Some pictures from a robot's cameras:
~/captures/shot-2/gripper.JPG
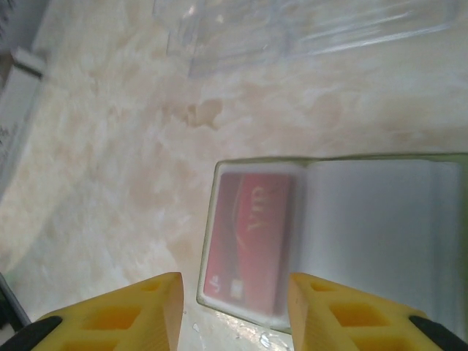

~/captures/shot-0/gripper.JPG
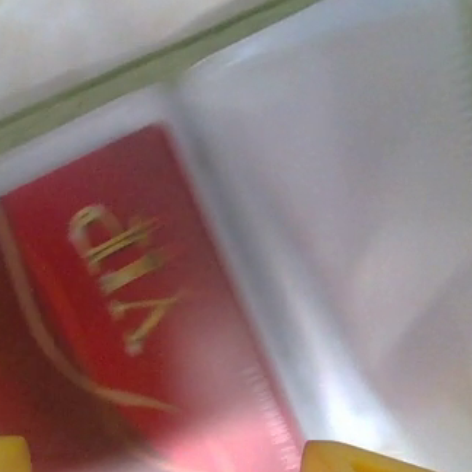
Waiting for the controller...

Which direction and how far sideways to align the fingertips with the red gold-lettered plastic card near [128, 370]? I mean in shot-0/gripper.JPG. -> left: 0.8 cm
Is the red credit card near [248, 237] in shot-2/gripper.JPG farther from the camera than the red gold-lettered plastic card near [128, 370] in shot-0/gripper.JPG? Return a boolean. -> true
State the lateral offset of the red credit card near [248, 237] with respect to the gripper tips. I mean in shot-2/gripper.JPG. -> right: 0.9 cm
